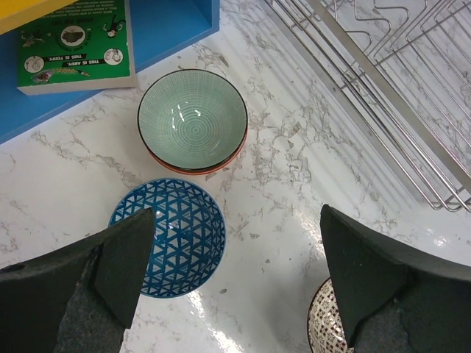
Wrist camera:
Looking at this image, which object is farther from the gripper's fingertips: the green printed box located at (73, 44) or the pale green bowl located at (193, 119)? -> The green printed box
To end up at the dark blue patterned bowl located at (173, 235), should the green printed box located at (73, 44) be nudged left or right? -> Right
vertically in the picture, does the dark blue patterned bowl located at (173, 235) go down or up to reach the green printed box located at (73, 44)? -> Up
